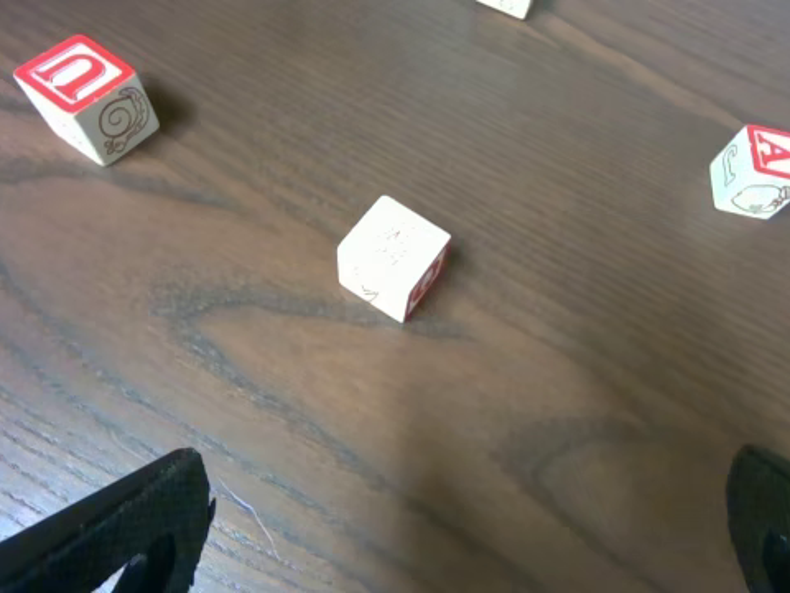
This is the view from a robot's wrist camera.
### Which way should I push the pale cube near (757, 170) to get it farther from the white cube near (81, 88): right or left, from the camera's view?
right

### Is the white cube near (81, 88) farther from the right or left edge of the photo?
right

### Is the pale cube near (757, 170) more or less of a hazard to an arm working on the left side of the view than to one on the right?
less

